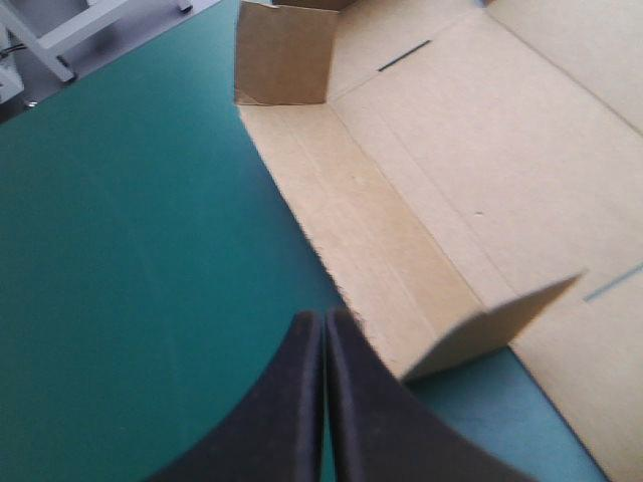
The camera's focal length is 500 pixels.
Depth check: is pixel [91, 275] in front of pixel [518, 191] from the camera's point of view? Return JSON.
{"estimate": false}
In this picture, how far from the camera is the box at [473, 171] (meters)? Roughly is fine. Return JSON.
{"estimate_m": 0.41}
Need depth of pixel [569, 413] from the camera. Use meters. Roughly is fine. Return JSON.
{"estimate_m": 0.31}
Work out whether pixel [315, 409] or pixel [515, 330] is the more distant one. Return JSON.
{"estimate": "pixel [515, 330]"}
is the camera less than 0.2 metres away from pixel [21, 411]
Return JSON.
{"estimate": false}
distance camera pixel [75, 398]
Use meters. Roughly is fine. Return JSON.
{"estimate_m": 0.41}
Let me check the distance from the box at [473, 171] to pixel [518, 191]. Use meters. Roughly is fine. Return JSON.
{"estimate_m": 0.04}
